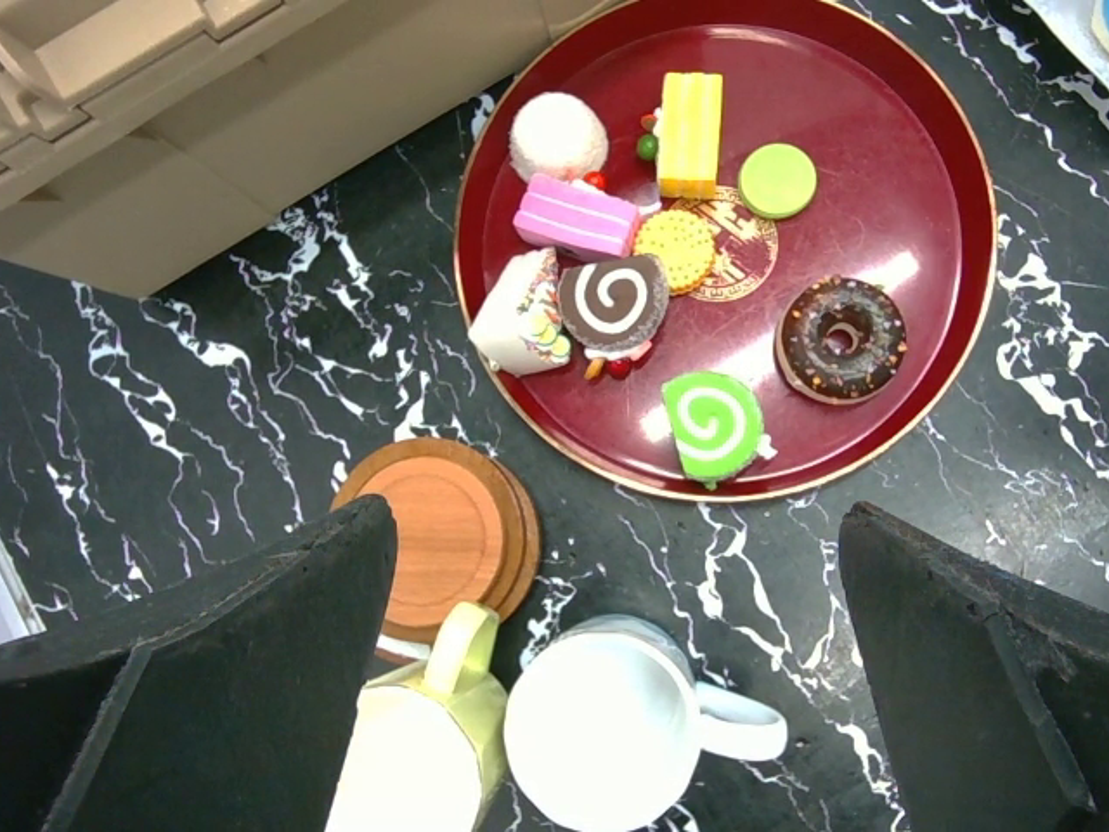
From this vantage point, how far off is the white mug seen at (x=616, y=720)? Use cm.
Answer: It's about 34.2 cm away.
Can I get the width of the chocolate donut seen at (x=846, y=311)? Use cm.
Answer: Probably around 6.5 cm.
Which is further off, the pale yellow mug seen at (x=421, y=775) or the chocolate donut seen at (x=846, y=311)?
Answer: The chocolate donut, it's more distant.
